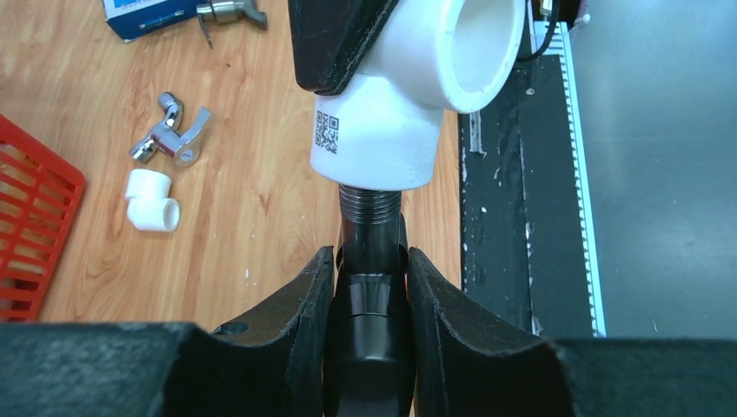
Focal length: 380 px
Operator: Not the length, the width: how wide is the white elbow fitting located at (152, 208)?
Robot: 44 mm
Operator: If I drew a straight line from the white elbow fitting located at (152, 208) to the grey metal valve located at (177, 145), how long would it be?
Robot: 70 mm
